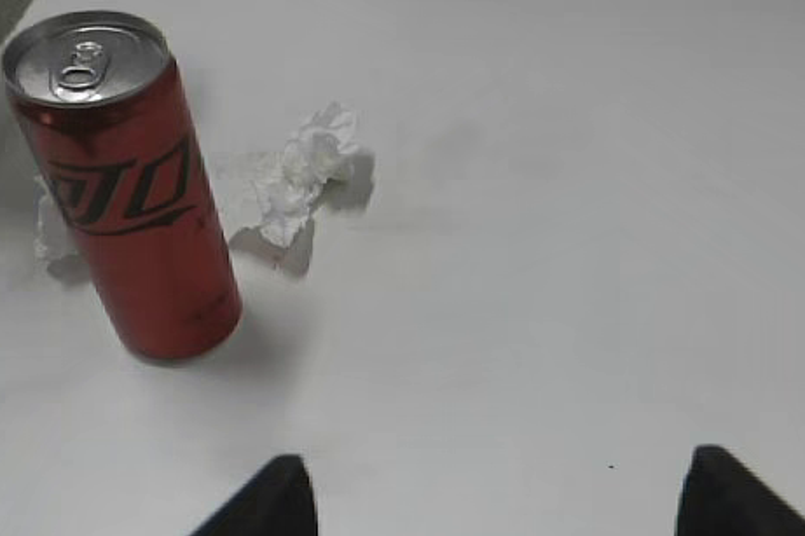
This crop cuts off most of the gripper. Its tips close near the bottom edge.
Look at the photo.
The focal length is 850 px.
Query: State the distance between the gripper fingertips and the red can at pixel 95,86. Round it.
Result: 23 cm
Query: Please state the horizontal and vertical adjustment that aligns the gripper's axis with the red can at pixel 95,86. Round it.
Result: 13 cm to the left, 3 cm up
